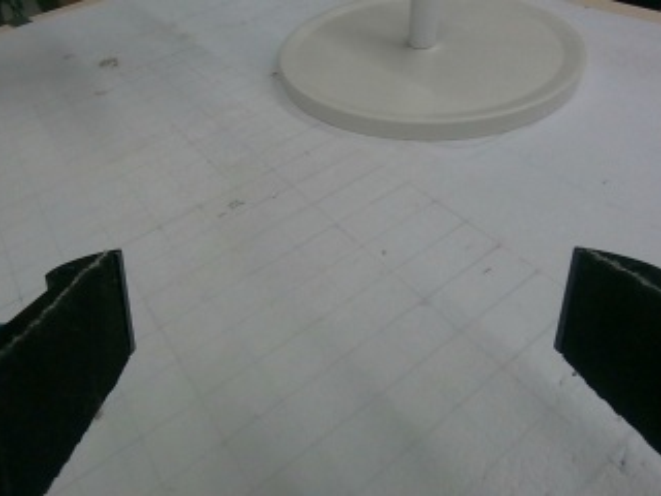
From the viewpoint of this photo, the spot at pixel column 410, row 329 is 17.7 cm away.
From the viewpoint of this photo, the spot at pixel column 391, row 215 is 22.1 cm away.
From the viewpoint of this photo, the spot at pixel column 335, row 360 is 16.9 cm away.
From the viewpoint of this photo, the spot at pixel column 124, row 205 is 23.9 cm away.
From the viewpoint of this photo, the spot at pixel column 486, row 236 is 20.8 cm away.
